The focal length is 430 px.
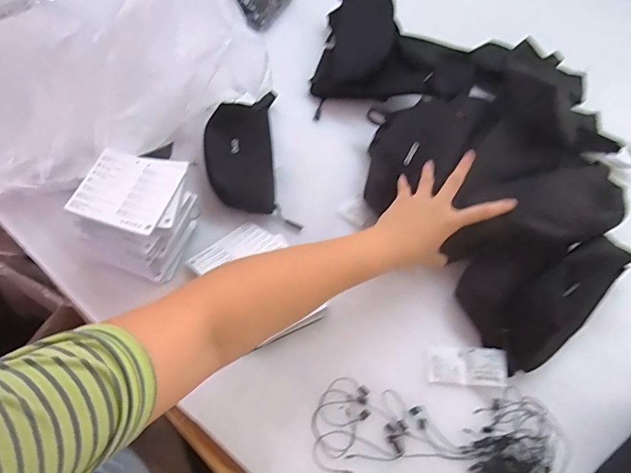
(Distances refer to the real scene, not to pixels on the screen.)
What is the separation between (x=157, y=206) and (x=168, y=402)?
243mm

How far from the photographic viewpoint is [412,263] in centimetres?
47.7

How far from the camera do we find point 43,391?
20.0 cm

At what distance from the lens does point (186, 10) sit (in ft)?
1.77

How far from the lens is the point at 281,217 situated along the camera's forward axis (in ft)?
1.87

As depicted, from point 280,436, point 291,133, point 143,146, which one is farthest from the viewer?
point 291,133

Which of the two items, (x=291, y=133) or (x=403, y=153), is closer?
(x=403, y=153)

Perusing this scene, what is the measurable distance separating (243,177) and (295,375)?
0.27 meters

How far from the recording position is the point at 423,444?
0.45m

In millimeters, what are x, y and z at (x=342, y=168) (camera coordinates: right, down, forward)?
(38, -100, 640)

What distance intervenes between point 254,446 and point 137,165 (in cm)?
32.8

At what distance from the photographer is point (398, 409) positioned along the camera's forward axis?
461 mm

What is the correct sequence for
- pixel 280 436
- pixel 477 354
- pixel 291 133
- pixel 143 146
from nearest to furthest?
1. pixel 280 436
2. pixel 477 354
3. pixel 143 146
4. pixel 291 133

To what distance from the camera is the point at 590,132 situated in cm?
65.8

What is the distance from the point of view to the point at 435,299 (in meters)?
0.53

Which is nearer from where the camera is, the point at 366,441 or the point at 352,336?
the point at 366,441

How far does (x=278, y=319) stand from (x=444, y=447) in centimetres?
24.5

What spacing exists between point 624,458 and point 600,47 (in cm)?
73.9

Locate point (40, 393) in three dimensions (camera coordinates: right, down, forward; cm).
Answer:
(-13.3, 7.6, 20.0)

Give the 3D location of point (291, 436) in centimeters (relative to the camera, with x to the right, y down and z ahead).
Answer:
(-2.5, 20.2, 43.6)

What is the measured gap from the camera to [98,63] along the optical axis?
1.540 feet

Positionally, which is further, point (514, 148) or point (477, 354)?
point (514, 148)

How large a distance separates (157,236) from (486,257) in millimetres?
374
